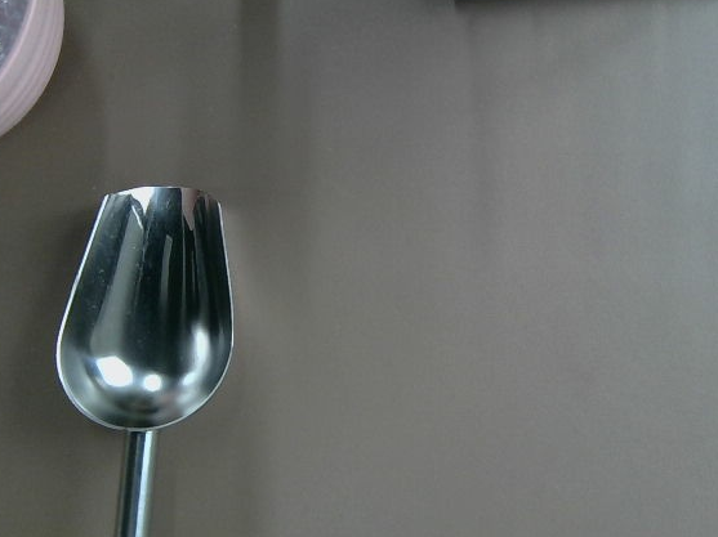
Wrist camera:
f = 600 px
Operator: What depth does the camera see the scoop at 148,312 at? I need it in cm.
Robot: 35.9 centimetres
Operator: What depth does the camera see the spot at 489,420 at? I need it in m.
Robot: 0.385 metres
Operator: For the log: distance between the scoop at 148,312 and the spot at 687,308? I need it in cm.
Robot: 34.6 centimetres
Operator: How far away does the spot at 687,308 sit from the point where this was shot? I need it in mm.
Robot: 393 millimetres
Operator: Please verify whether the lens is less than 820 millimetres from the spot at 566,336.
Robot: yep
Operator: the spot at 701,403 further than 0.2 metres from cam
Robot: yep
